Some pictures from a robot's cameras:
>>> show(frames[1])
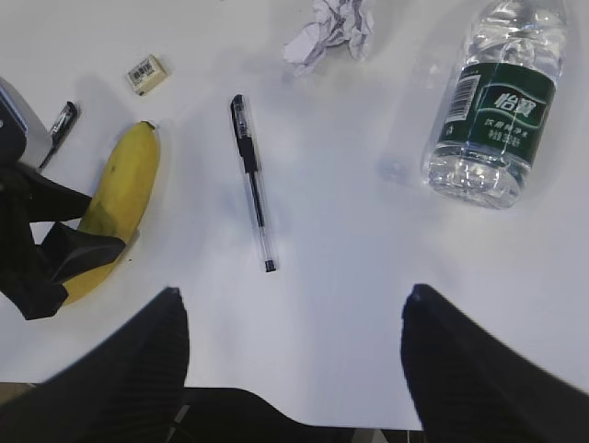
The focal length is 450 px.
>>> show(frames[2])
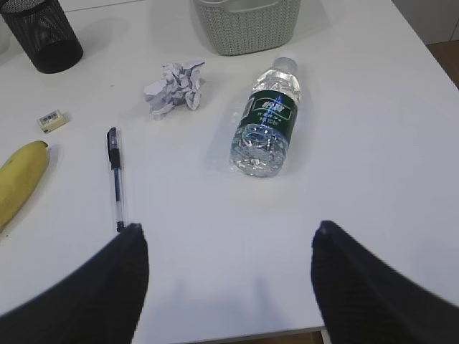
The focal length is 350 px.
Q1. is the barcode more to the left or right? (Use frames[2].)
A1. left

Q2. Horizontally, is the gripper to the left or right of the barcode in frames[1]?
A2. left

